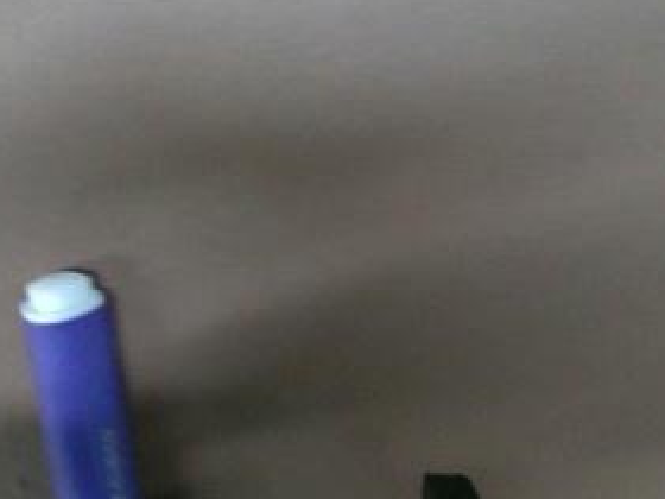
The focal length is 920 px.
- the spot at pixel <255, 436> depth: 18cm.
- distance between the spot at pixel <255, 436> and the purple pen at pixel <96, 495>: 3cm.
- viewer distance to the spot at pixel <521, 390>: 18cm.
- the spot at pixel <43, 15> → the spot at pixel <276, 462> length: 9cm.
